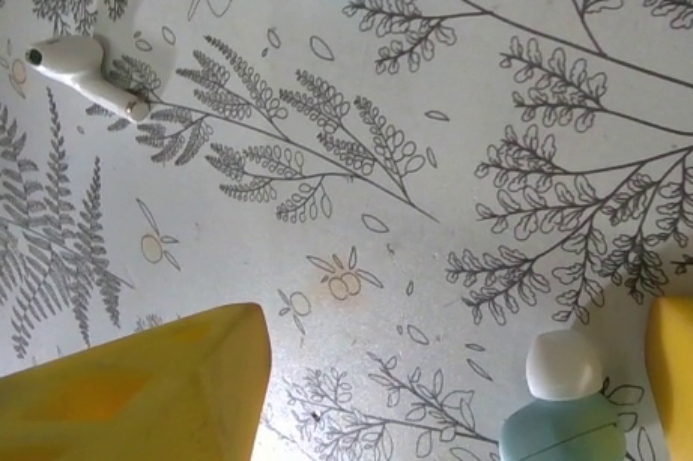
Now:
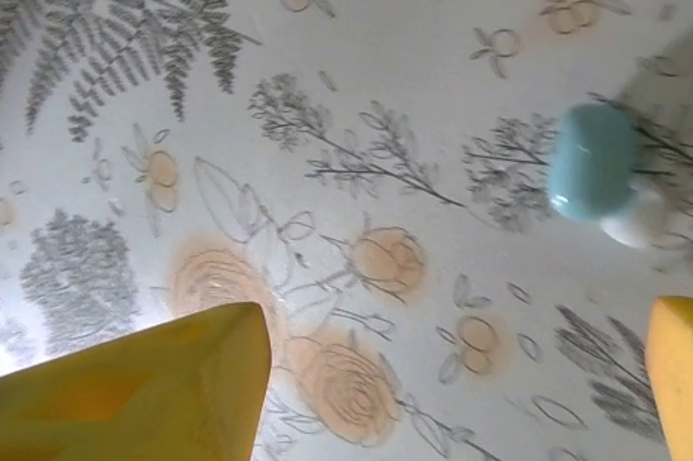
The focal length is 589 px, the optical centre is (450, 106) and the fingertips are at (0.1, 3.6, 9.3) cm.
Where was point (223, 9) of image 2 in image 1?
[104, 256]
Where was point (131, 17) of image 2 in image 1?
[43, 256]
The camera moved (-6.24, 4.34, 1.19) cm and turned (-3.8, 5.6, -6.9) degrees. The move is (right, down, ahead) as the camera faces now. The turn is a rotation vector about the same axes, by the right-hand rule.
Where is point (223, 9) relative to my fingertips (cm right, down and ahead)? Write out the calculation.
In image 1: (104, 256)
Lens distortion: small
Corrected for the turn = (104, 256) rotated by (3.8, -5.6, 6.9) degrees = (12, 175)
Parallax in x = 12 − 223 = -211 px
Pixels from centre = 12 − 450 = -438 px
Depth = (focal length × move right − pixels from centre × move ahead) ÷ parallax = (589 × (-6.24) − (-438) × 1.19) ÷ (-211) = (-3675.36 − (-521.22)) ÷ (-211) = -3154.14 ÷ (-211) = 14.9 cm
Right of the camera = (x − centre x) × depth ÷ focal length = (223 − 450) × 14.9 ÷ 589 = -5.7 cm
Down from the camera = (y − centre y) × depth ÷ focal length = (9 − 106) × 14.9 ÷ 589 = -2.5 cm
Offset = (right, down, depth) − fingertips = (-5.7, -2.5, 14.9) − (0.1, 3.6, 9.3) = (-5.8, -6.1, 5.6) cm
Between the fingers? no
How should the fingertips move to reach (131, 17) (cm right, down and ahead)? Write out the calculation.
In image 1: (43, 256)
Lens distortion: small
Corrected for the turn = (43, 256) rotated by (3.8, -5.6, 6.9) degrees = (-57, 169)
Parallax in x = -57 − 131 = -188 px
Pixels from centre = -57 − 450 = -507 px
Depth = (focal length × move right − pixels from centre × move ahead) ÷ parallax = (589 × (-6.24) − (-507) × 1.19) ÷ (-188) = (-3675.36 − (-603.33)) ÷ (-188) = -3072.03 ÷ (-188) = 16.3 cm
Right of the camera = (x − centre x) × depth ÷ focal length = (131 − 450) × 16.3 ÷ 589 = -8.8 cm
Down from the camera = (y − centre y) × depth ÷ focal length = (17 − 106) × 16.3 ÷ 589 = -2.5 cm
Offset = (right, down, depth) − fingertips = (-8.8, -2.5, 16.3) − (0.1, 3.6, 9.3) = (-8.9, -6.1, 7.0) cm
Between the fingers? no
